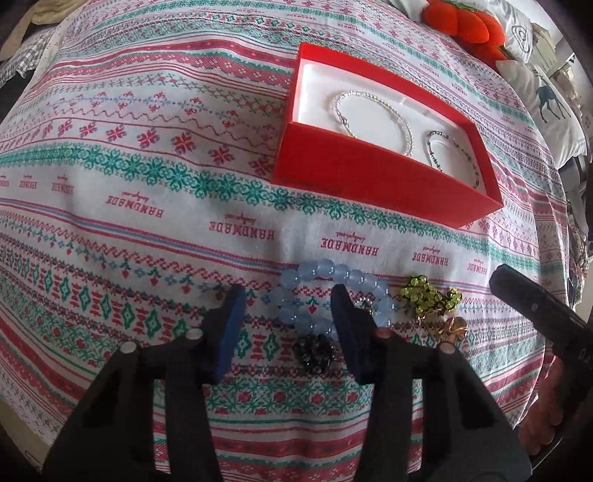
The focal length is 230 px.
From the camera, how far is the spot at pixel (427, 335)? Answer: around 5.7 inches
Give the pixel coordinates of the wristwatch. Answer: not found
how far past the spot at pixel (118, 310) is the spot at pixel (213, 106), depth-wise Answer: around 1.7 inches
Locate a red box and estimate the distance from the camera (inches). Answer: (370, 174), 4.8 inches
